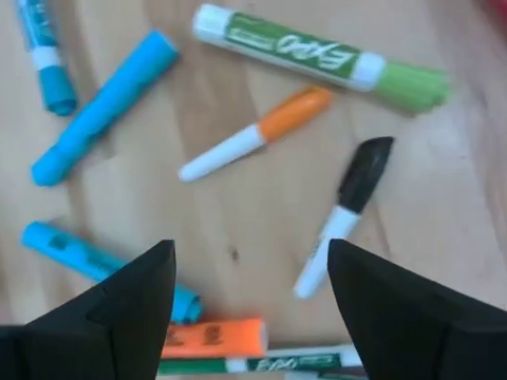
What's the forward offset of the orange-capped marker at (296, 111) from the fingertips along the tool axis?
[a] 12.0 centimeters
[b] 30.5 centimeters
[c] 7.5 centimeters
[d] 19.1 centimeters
c
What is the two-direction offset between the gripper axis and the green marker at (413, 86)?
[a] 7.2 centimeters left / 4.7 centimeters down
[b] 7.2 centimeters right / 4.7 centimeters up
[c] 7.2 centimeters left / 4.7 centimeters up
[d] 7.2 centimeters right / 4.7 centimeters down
b
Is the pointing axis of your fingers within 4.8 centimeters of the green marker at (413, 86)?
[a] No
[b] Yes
a
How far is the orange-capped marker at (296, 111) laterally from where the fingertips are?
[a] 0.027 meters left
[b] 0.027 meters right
b
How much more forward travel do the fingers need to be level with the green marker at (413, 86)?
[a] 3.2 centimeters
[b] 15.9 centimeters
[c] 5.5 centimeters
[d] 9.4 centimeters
c
